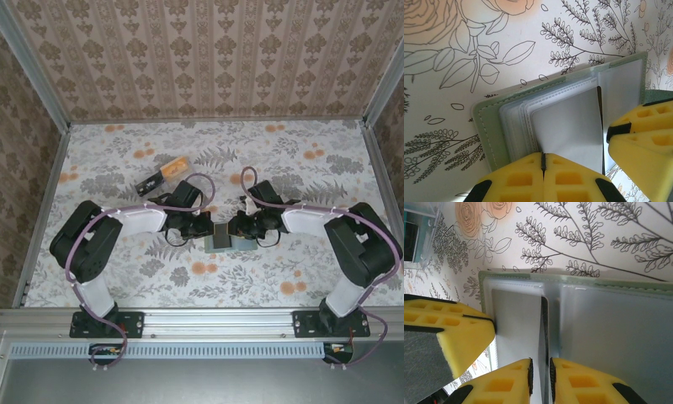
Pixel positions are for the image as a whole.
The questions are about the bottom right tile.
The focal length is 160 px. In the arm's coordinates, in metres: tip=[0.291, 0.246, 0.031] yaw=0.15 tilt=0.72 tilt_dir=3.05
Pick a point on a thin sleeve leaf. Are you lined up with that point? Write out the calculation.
Thin sleeve leaf: at (544, 328)
Going straight down, the gripper lands at: (555, 354)
Error right in the image ≈ -0.008 m
Error up in the image ≈ 0.015 m
Image right, in the arm's axes = (cos(yaw), sin(yaw)) = (cos(0.15), sin(0.15)) = (0.989, 0.149)
Image up, in the arm's axes = (-sin(yaw), cos(yaw)) = (-0.149, 0.989)
Move = error right × image right + error up × image up = -0.008 × (0.989, 0.149) + 0.015 × (-0.149, 0.989) = (-0.010, 0.014) m
New position = tip + move = (0.291, 0.246) + (-0.010, 0.014) = (0.281, 0.260) m
Distance to move = √((-0.010)² + 0.014²) = 0.017 m
Lined up (within 0.02 m)? 0.017 < 0.02, so yes
